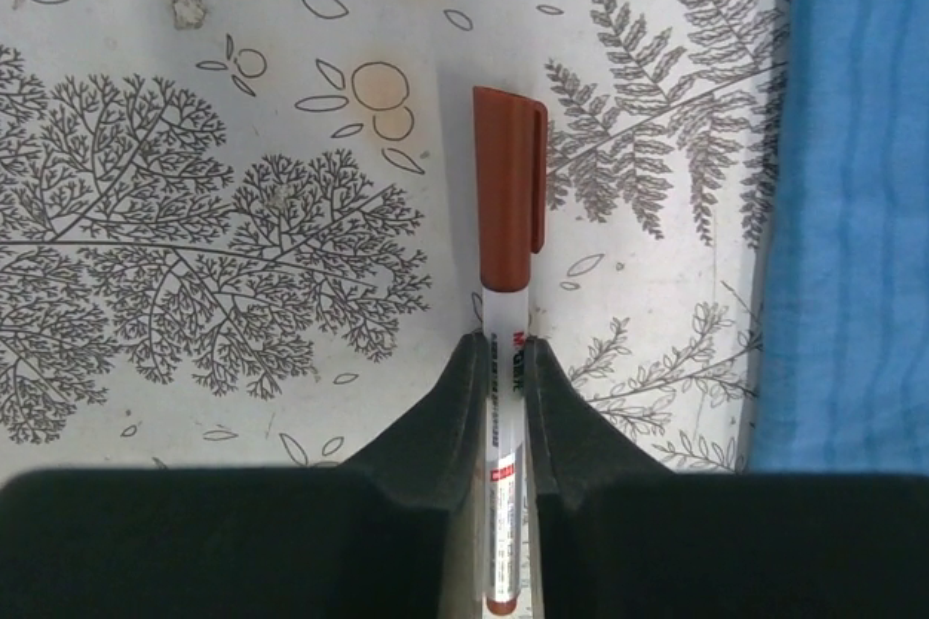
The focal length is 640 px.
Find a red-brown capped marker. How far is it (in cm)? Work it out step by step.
Position in the image: (508, 189)
Edge pixels: (510, 94), (510, 291)
Size in the image = 291 - 94 = 197 px
Actual size ≈ 4.2 cm
Depth = focal length · actual size / size in the image = 640 · 4.2 / 197 = 13.6 cm
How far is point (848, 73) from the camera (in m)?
0.13
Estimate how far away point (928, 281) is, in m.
0.15
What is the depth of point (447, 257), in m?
0.14
